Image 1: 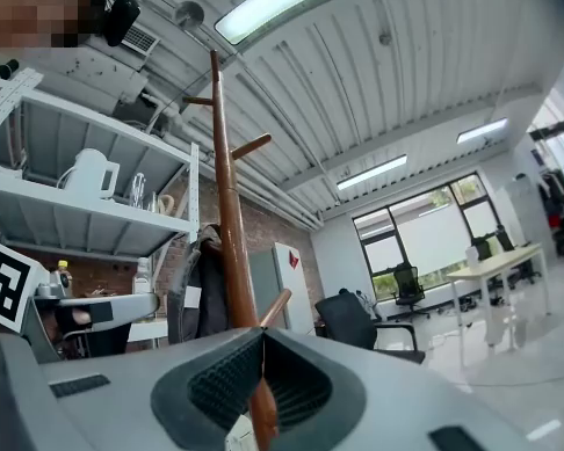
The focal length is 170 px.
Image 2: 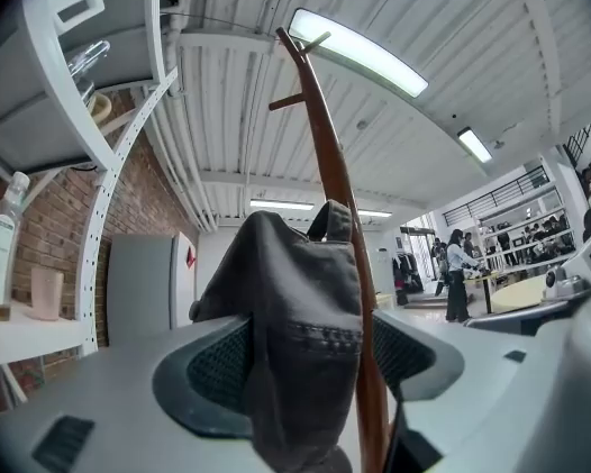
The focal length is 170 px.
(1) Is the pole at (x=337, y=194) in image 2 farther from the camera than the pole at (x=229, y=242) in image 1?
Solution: no
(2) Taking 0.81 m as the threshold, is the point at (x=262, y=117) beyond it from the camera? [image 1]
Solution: yes
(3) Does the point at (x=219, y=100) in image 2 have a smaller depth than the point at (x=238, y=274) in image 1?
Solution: no
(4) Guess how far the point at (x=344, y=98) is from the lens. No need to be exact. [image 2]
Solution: 1.5 m
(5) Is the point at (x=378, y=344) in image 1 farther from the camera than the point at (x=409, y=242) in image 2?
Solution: no
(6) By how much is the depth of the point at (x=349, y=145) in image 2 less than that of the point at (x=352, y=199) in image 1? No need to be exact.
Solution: 2.1 m
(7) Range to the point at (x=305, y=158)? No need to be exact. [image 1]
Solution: 2.7 m
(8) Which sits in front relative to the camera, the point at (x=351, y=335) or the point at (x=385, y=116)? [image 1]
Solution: the point at (x=351, y=335)
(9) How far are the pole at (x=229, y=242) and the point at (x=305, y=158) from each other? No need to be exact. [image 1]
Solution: 2.7 m
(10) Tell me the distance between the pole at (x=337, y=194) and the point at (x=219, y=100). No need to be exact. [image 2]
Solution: 2.1 m
